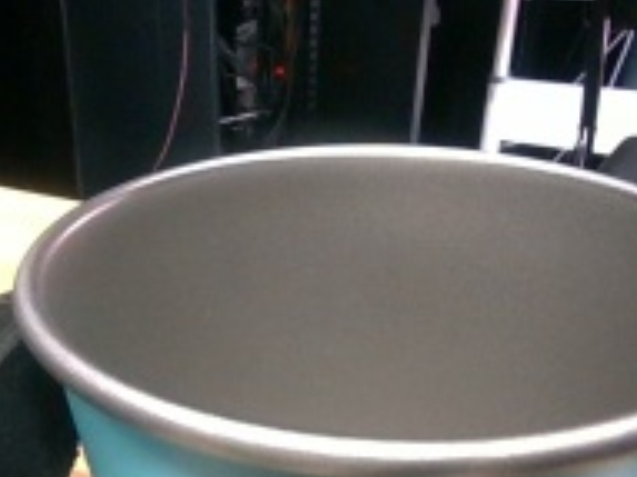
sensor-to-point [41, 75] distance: 138 cm
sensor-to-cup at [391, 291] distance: 12 cm
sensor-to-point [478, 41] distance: 191 cm
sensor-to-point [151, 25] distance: 138 cm
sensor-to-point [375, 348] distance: 12 cm
